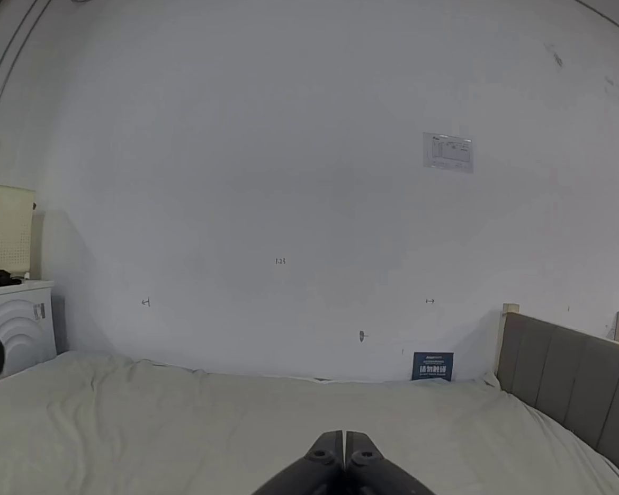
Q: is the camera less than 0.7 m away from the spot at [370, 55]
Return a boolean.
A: False
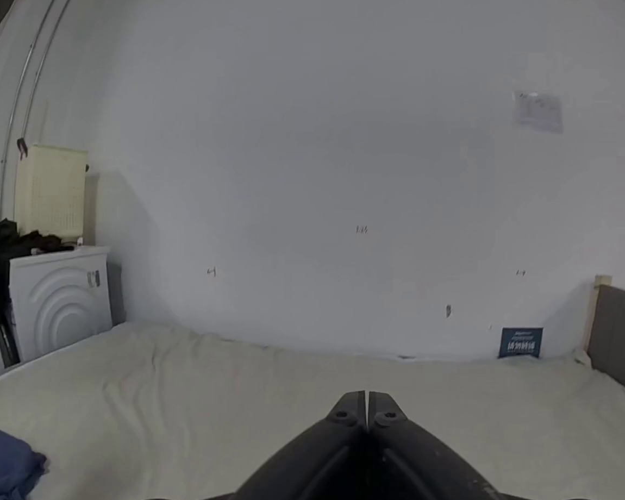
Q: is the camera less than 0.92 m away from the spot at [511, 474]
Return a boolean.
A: True
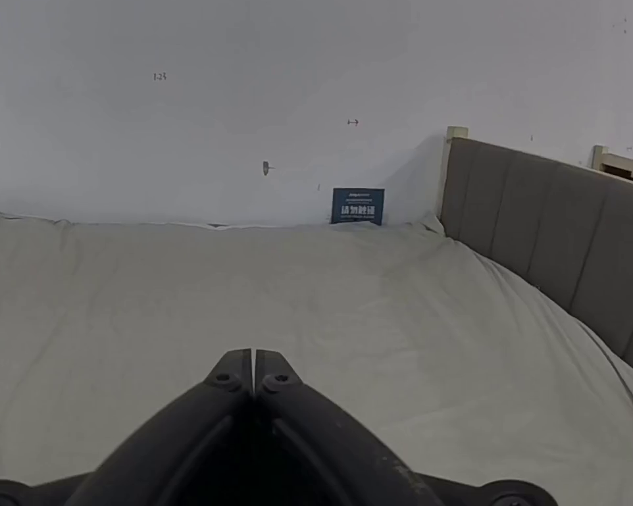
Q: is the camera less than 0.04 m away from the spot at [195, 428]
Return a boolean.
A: False
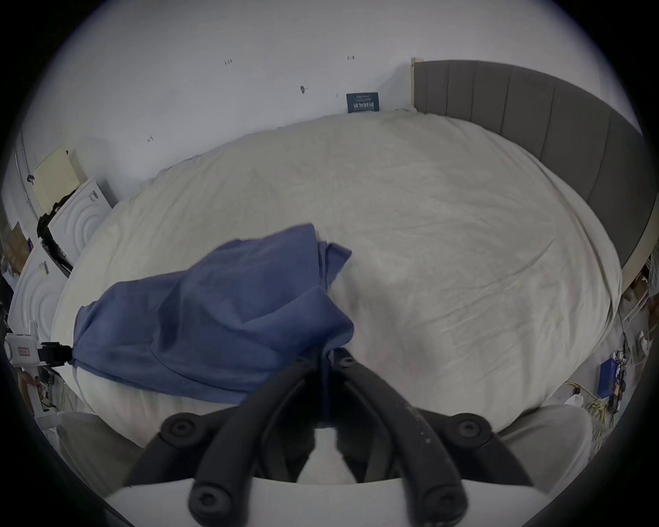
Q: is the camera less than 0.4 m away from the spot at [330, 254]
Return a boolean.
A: True
